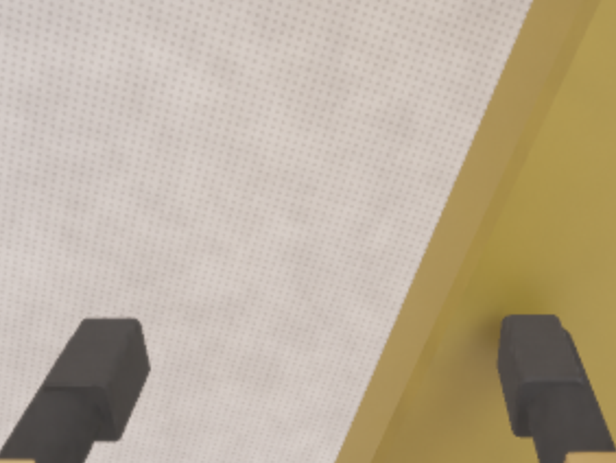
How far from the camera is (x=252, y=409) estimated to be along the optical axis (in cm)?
121.2

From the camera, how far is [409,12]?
85.1 centimetres

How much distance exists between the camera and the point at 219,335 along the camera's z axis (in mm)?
1137

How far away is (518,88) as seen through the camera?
4.44 inches
